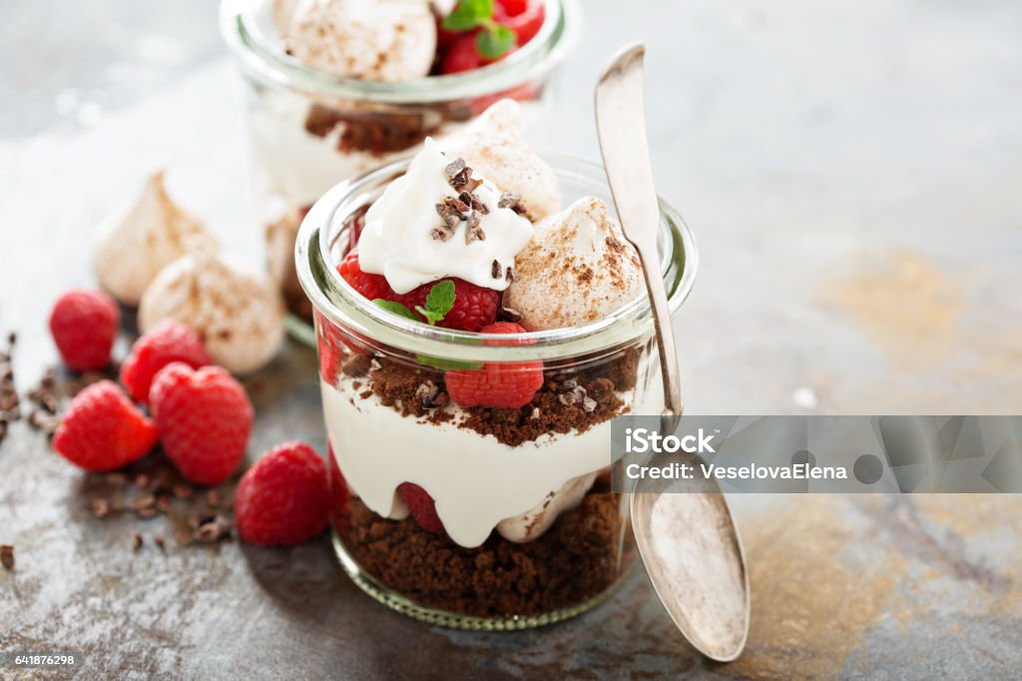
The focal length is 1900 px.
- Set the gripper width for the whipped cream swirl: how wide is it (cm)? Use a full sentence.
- The estimated width of the whipped cream swirl is 3.4 centimetres.
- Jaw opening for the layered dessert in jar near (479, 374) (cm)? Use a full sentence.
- A grasp on the layered dessert in jar near (479, 374) requires a jaw opening of about 7.0 centimetres.
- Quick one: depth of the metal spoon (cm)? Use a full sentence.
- From the lens, the metal spoon is about 41.4 centimetres away.
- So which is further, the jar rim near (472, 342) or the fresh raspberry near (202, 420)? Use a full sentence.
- Given the jar rim near (472, 342) and the fresh raspberry near (202, 420), the farther one from the lens is the fresh raspberry.
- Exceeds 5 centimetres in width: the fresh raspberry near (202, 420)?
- No.
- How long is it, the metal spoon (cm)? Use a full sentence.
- Measured end to end, the metal spoon is approximately 13.2 centimetres.
